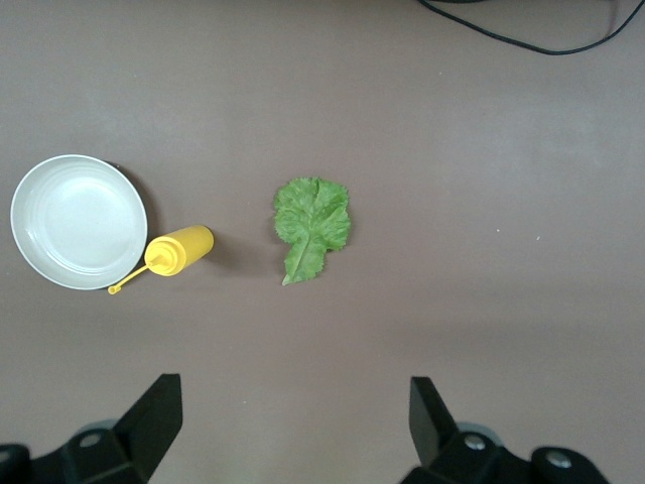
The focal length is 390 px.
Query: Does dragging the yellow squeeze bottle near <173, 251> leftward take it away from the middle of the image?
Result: Yes
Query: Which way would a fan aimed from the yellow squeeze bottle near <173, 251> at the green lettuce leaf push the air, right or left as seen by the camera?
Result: Right
